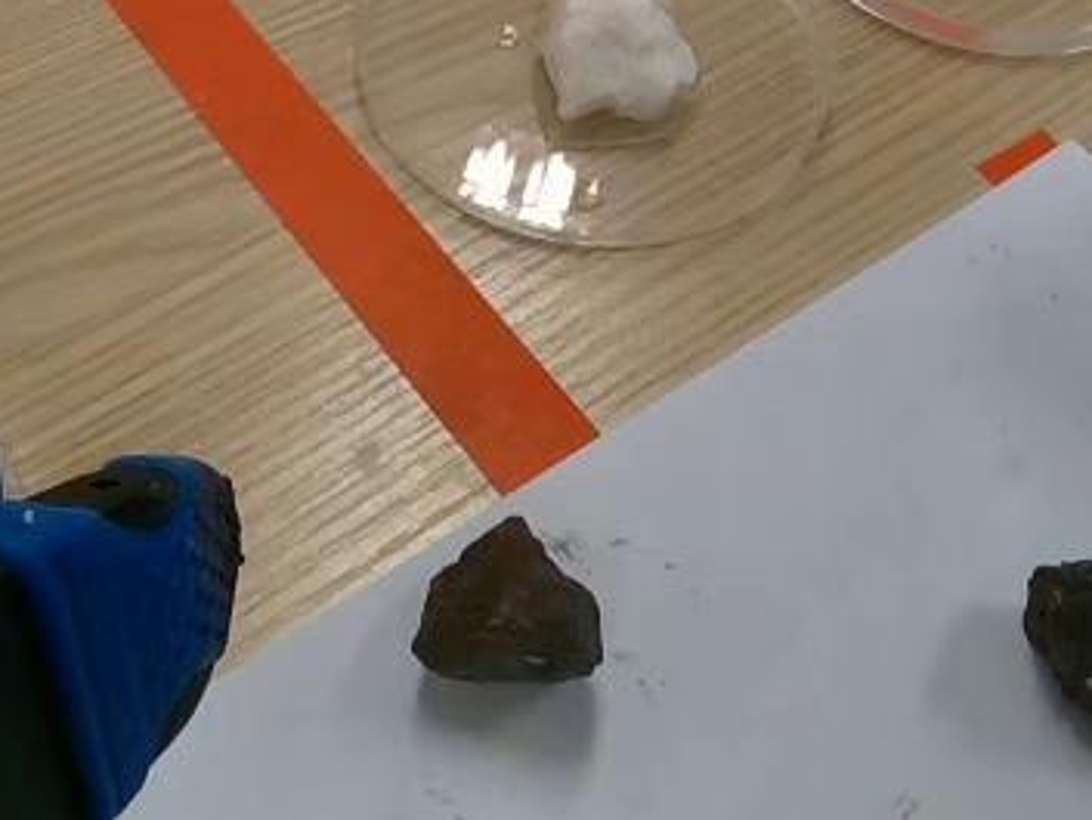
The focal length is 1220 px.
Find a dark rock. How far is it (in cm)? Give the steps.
Pixel: (508, 617)
Edge pixels: (450, 567), (556, 683)
Size in the image = √((556 - 450)² + (683 - 567)²) = 157 px
Physical size ≈ 2.2 cm
Depth = focal length · physical size / size in the image = 1220 · 2.2 / 157 = 17.1 cm
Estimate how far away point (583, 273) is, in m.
0.21
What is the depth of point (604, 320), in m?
0.21
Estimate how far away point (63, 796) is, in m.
0.09
